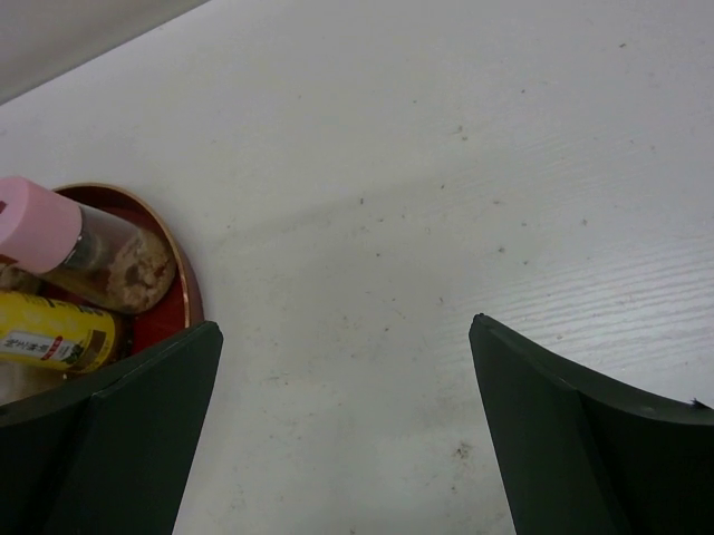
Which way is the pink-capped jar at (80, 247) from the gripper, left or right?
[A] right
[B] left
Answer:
B
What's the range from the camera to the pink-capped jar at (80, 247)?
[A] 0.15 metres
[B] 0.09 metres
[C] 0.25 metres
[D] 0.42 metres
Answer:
C
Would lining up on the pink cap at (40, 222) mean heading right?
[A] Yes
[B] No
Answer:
B
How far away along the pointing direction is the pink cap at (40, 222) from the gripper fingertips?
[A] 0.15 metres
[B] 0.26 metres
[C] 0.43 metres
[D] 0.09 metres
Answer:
D
